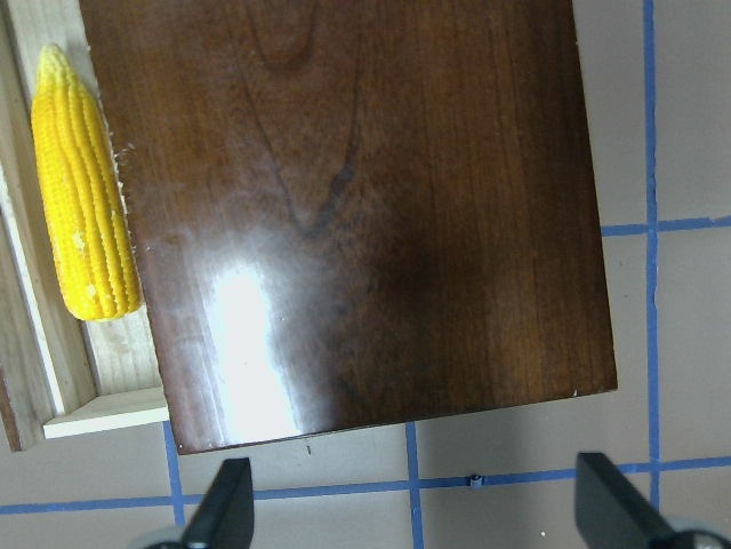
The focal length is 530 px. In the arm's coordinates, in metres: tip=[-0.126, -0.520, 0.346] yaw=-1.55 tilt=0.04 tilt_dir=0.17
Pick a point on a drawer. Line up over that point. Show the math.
Drawer: at (74, 376)
Going straight down, the gripper lands at: (393, 358)
Offset right in the picture ≈ -0.250 m
Offset up in the picture ≈ -0.037 m
Picture right, in the arm's axes = (cos(yaw), sin(yaw)) = (cos(-1.55), sin(-1.55)) = (0.021, -1.000)
Picture up, in the arm's axes = (-sin(yaw), cos(yaw)) = (1.000, 0.021)
Move = offset right × picture right + offset up × picture up = -0.250 × (0.021, -1.000) + (-0.037) × (1.000, 0.021) = (-0.042, 0.249) m
New position = tip + move = (-0.126, -0.520) + (-0.042, 0.249) = (-0.168, -0.271) m
Distance to move = √((-0.042)² + 0.249²) = 0.253 m
Lined up before the move (within 0.02 m)? 0.253 ≥ 0.02, so no
